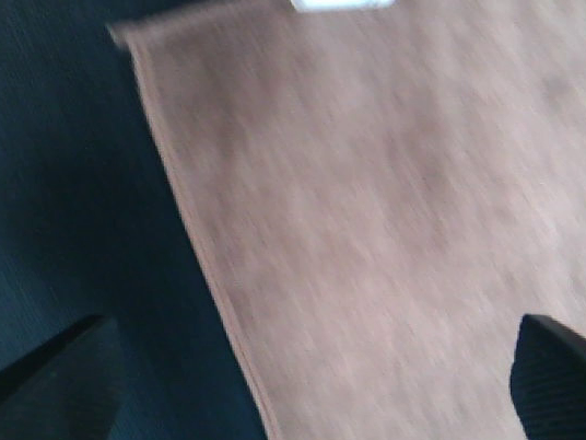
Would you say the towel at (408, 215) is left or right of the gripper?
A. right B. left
A.
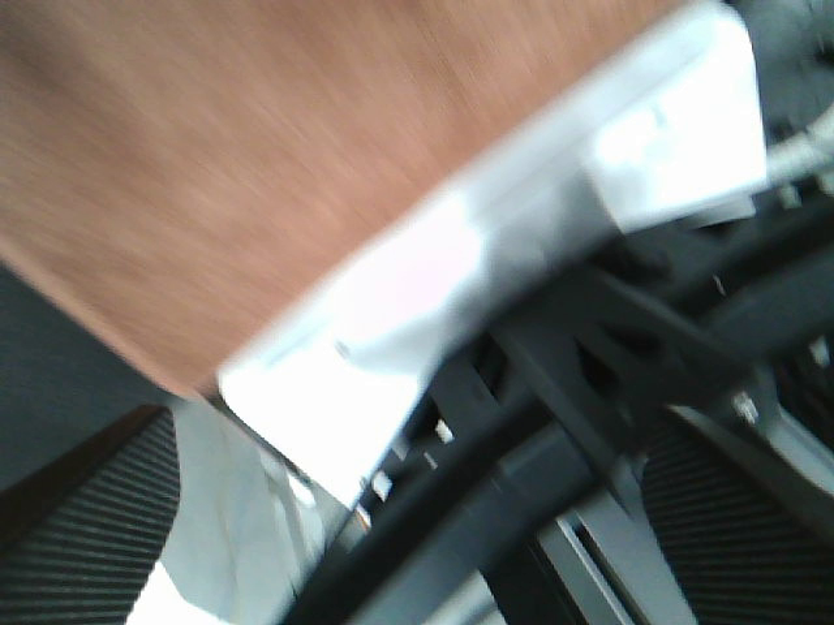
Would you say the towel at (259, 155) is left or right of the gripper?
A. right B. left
B.
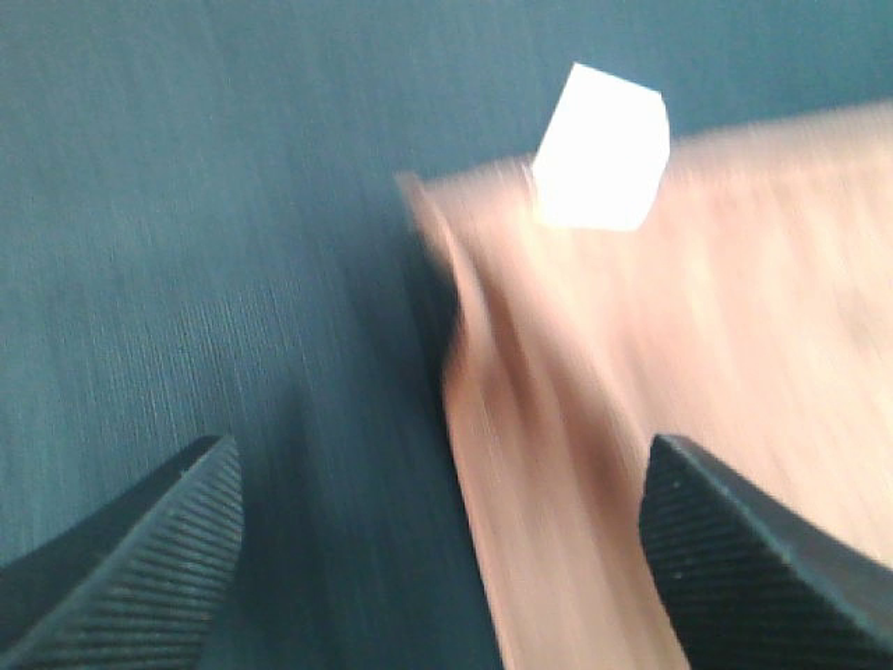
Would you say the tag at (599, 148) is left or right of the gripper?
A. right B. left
A.
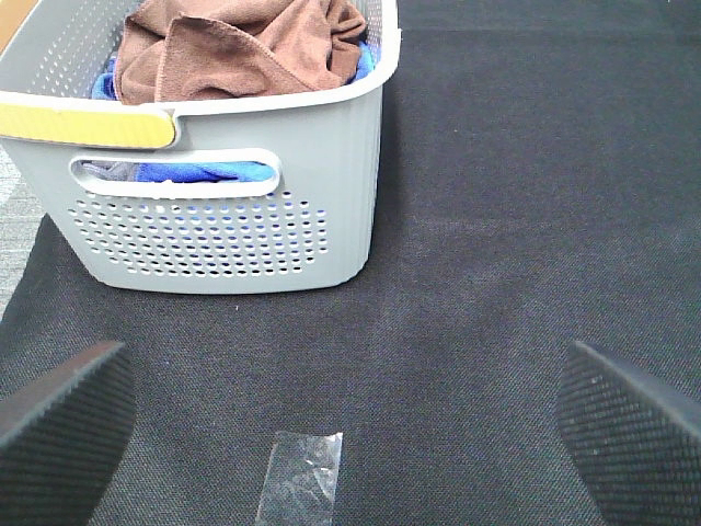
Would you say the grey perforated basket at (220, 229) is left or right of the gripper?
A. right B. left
B.
